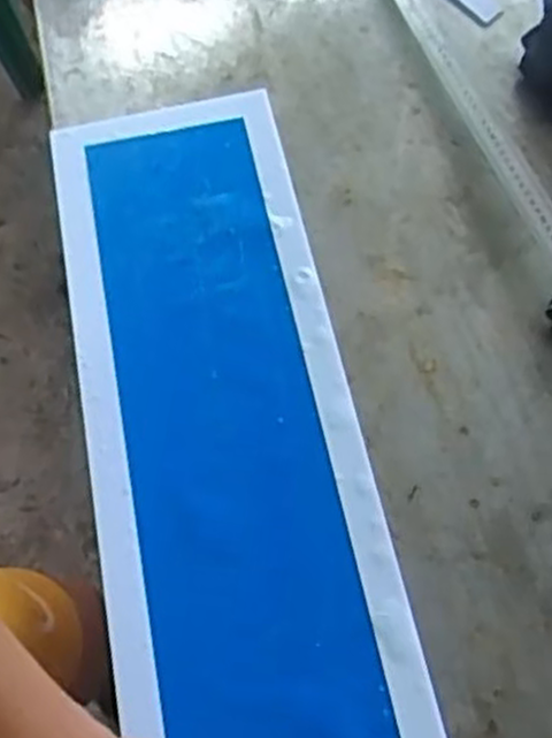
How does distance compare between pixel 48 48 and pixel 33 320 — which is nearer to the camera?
pixel 48 48

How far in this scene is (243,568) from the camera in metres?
0.612

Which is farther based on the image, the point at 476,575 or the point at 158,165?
the point at 158,165

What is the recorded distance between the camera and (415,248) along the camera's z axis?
0.734m

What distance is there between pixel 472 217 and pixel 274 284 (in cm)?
18.0

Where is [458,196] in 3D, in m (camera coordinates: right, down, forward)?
(0.159, -0.150, 0.758)

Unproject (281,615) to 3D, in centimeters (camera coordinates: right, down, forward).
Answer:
(0.4, 16.6, 59.1)

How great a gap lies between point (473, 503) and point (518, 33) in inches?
19.46

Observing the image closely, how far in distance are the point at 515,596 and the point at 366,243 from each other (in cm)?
31.3

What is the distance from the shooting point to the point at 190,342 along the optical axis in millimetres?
710

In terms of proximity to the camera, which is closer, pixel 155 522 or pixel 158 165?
pixel 155 522

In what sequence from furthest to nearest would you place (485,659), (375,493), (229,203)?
1. (229,203)
2. (375,493)
3. (485,659)

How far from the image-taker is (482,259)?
0.725 meters

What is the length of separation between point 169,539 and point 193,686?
0.103 metres

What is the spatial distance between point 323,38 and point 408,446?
441 millimetres

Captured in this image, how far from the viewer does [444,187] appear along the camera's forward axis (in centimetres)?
76.3

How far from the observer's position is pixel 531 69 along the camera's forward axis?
81.0 cm

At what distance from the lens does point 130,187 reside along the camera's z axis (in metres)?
0.787

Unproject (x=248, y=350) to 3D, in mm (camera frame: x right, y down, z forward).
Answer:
(-20, -14, 699)

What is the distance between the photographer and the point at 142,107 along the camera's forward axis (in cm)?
82.7

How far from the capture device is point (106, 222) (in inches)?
30.58

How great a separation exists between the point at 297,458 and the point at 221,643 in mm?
140

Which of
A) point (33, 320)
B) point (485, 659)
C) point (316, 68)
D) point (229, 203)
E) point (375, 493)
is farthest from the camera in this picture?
point (33, 320)
